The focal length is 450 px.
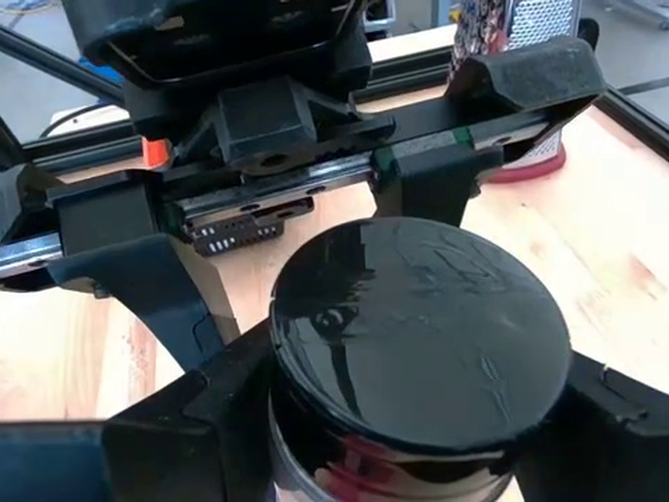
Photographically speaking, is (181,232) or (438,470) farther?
(181,232)

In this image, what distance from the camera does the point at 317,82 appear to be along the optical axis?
11.4 cm

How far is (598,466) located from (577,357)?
21 millimetres

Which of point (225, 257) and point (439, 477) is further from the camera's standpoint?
point (225, 257)

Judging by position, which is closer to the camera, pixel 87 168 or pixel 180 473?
pixel 180 473

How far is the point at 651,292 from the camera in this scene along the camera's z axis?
1.139 feet

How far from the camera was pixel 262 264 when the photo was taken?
1.376 feet

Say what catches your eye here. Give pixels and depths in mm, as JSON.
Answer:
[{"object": "black lid", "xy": [418, 328], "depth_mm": 72}]

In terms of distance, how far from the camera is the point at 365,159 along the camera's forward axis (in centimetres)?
13.1

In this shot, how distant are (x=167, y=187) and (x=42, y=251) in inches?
1.30

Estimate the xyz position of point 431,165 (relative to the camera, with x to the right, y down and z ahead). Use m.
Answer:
(0.027, -0.024, 0.126)

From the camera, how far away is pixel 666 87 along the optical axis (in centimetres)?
191.8

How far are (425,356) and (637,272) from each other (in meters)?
0.372

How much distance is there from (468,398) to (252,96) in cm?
8.2

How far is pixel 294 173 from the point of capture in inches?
5.00

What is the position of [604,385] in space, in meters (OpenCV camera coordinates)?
(0.041, 0.020, 0.068)

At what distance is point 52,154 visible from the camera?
57.9 cm

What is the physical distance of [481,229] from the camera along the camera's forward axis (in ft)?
1.349
